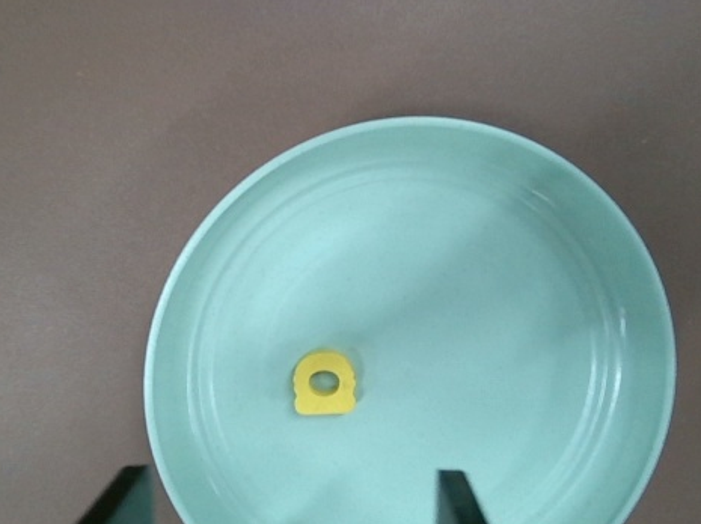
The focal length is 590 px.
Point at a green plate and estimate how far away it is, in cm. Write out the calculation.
Location: (434, 250)
Endpoints: (158, 466), (656, 271)
Apparent size = √((656 - 158)² + (466 - 271)²) = 535 px
Real size ≈ 19.6 cm
Depth = focal length × real size / apparent size = 590 × 19.6 / 535 = 21.6 cm
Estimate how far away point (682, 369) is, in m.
0.25
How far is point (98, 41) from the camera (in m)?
0.22
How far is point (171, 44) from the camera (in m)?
0.22
